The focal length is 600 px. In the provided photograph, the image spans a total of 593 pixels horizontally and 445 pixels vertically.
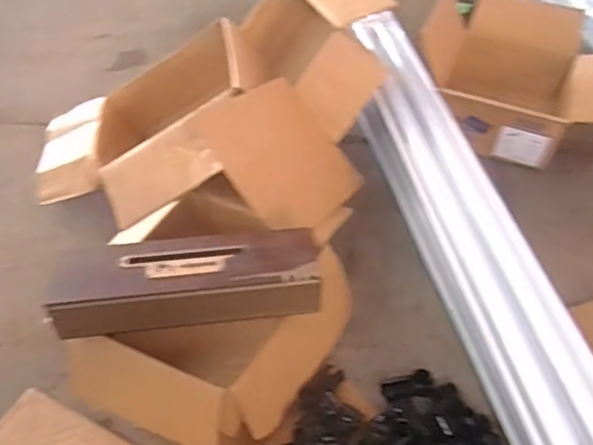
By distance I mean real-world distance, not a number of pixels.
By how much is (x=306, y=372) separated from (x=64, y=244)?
1.749ft

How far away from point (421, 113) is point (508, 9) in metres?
0.602

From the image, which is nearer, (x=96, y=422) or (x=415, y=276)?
(x=96, y=422)

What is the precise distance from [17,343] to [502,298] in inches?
31.13

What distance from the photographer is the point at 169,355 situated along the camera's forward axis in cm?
99.5

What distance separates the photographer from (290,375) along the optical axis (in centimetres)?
90.2

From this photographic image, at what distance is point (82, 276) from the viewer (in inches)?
41.56

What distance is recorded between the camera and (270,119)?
3.509 ft

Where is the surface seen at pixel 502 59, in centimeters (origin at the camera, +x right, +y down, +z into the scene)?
(52.8, -41.7, 153.4)

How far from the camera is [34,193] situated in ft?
3.943

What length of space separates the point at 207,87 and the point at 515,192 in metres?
0.697

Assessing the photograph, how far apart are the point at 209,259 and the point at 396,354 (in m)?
0.378

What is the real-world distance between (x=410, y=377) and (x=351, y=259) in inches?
10.72

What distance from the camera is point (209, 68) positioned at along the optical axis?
124.4cm

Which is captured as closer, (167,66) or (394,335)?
(394,335)

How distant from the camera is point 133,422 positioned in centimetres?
92.6

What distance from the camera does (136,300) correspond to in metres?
0.820

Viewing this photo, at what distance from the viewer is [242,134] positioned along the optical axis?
3.440 ft

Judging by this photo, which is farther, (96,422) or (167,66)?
(167,66)

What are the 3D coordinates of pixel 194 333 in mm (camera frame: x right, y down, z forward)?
(-168, 182, 984)

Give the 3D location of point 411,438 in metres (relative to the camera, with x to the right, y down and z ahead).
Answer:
(0.162, 0.303, 0.841)

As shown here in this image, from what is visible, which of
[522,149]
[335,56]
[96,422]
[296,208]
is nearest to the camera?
[96,422]

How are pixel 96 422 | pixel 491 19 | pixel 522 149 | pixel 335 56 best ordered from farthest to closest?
pixel 491 19
pixel 522 149
pixel 335 56
pixel 96 422
